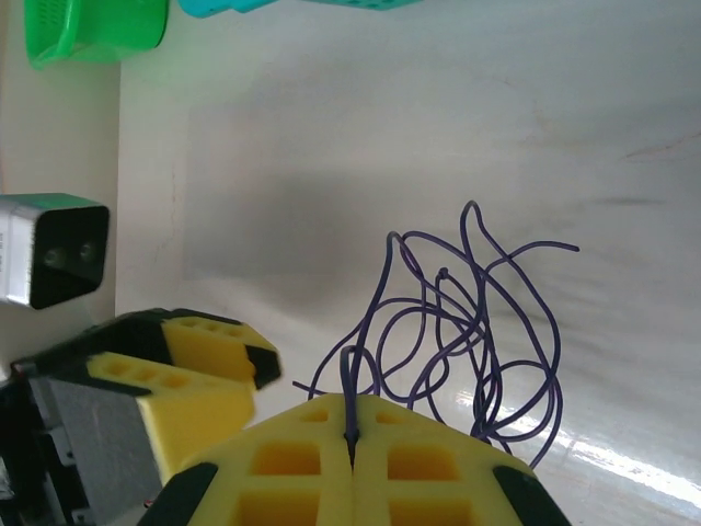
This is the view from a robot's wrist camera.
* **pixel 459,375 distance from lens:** 0.21 m
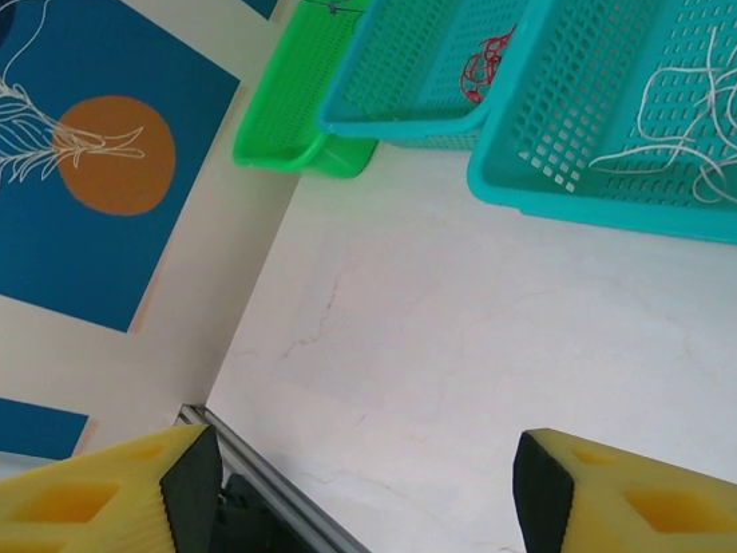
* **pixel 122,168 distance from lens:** 0.71 m
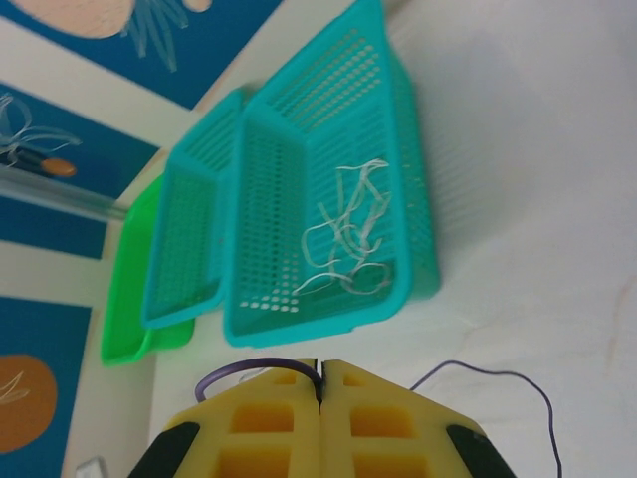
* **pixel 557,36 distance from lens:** 0.35 m
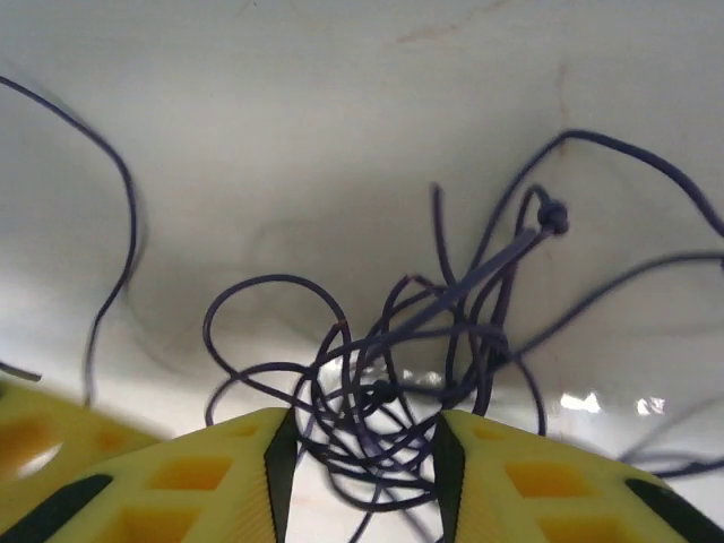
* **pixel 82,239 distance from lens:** 0.14 m
